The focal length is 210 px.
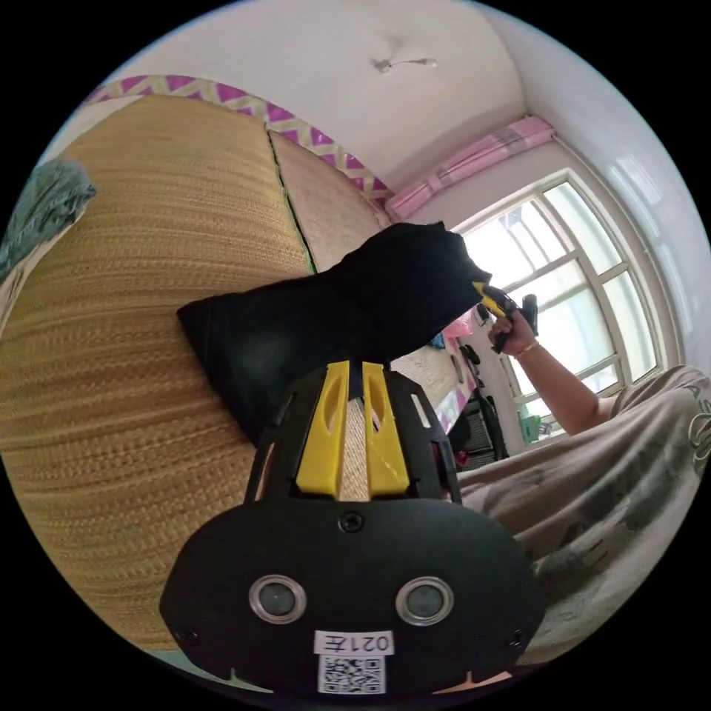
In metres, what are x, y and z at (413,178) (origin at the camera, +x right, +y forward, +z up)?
(0.533, 1.469, 1.725)

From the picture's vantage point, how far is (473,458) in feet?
4.54

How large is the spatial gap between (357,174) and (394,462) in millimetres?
2063

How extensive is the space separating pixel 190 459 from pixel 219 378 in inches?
4.16

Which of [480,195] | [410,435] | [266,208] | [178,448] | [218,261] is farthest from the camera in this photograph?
[480,195]

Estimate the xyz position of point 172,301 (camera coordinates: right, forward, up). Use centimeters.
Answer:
(-25.3, 21.3, 8.2)

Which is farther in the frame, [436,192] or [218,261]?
[436,192]

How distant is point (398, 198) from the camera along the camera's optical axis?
1530 millimetres

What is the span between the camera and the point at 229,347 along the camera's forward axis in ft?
0.81

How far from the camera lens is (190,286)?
0.784ft

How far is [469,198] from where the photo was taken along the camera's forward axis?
1.30 m

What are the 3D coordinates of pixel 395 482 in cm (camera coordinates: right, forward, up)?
(1.3, 6.2, -4.0)

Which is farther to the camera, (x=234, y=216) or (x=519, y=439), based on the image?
(x=519, y=439)

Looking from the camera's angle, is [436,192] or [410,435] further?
[436,192]

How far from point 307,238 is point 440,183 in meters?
1.68

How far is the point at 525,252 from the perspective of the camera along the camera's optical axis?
51.81 inches

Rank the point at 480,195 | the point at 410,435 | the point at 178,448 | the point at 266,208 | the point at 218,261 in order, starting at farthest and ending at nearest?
the point at 480,195 > the point at 266,208 > the point at 218,261 > the point at 178,448 > the point at 410,435

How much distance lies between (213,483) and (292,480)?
8.27 inches

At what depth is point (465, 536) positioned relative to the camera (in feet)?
0.13

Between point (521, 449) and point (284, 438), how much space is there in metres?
2.03

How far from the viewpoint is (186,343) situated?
0.706 feet

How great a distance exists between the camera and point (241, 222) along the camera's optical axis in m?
0.35

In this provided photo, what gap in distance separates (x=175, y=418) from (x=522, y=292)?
2.06m
